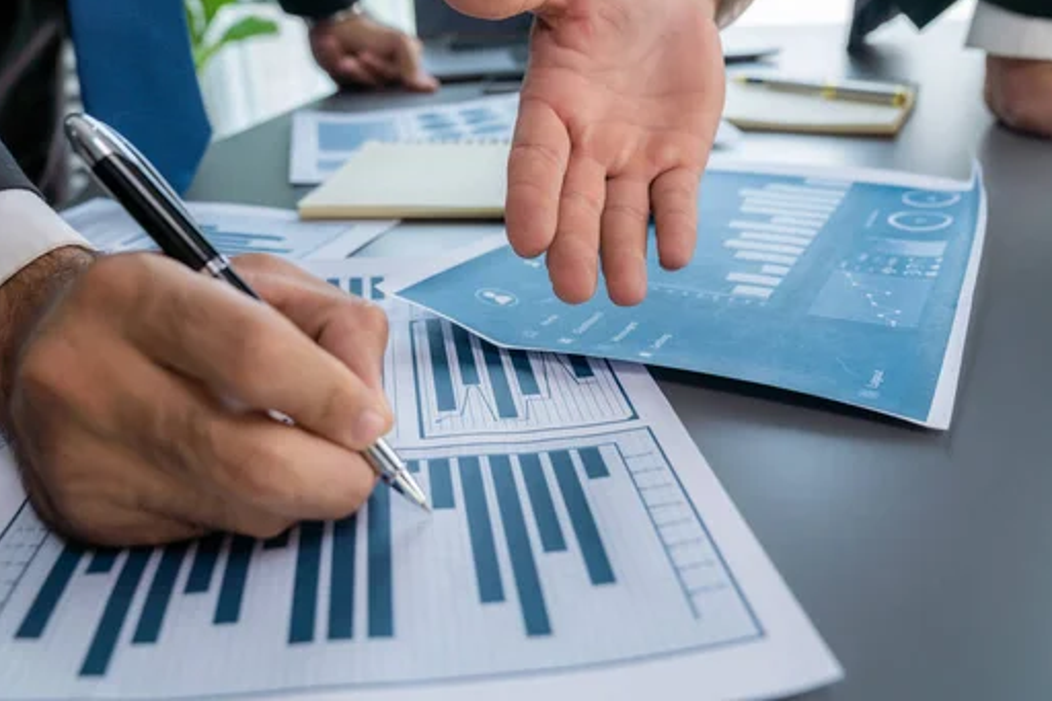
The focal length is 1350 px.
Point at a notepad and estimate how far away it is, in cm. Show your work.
Location: (416, 183)
Edge pixels: (301, 202), (504, 173)
Span in the image = √((504 − 301)² + (202 − 173)²) = 205 px
Physical span ≈ 11.1 cm
Depth = focal length × physical span ÷ span in the image = 1350 × 11.1 ÷ 205 = 73.1 cm
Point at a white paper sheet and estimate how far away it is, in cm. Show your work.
Location: (229, 229)
Edge pixels: (64, 216), (393, 225)
Span in the image = √((393 − 64)² + (225 − 216)²) = 329 px
Physical span ≈ 16.8 cm
Depth = focal length × physical span ÷ span in the image = 1350 × 16.8 ÷ 329 = 68.9 cm
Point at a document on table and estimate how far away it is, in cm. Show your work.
Location: (769, 292)
Edge pixels: (403, 297), (974, 284)
Span in the image = √((974 − 403)² + (297 − 284)²) = 571 px
Physical span ≈ 23.3 cm
Depth = focal length × physical span ÷ span in the image = 1350 × 23.3 ÷ 571 = 55.1 cm
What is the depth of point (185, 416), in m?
0.41
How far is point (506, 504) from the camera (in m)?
0.43
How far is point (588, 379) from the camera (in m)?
0.50
